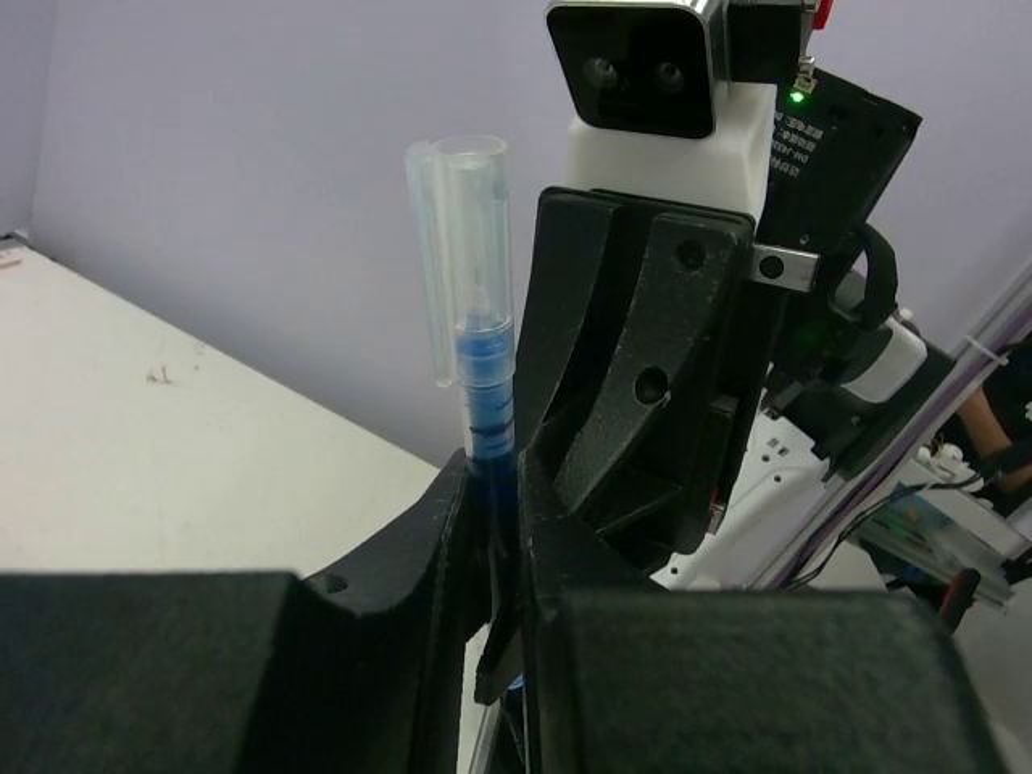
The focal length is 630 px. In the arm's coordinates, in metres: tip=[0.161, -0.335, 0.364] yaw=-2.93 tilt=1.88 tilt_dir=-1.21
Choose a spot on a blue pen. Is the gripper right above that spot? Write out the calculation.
Blue pen: pixel (457, 176)
Where the gripper would land: below the picture
Error right in the picture ≈ -0.036 m
Error up in the picture ≈ -0.024 m, after correcting for the viewing angle (in raw pixels, the point is above the landing spot)
Picture right, in the arm's axes = (cos(yaw), sin(yaw)) = (cos(-2.93), sin(-2.93)) = (-0.978, -0.210)
Picture up, in the arm's axes = (-sin(yaw), cos(yaw)) = (0.210, -0.978)
Move = error right · picture right + error up · picture up = -0.036 · (-0.978, -0.210) + (-0.024) · (0.210, -0.978) = (0.030, 0.031) m
Goal = tip + move = (0.161, -0.335) + (0.030, 0.031) = (0.191, -0.304) m
Length of the move = √(0.030² + 0.031²) = 0.043 m
Lined up (within 0.02 m)? 0.043 ≥ 0.02, so no
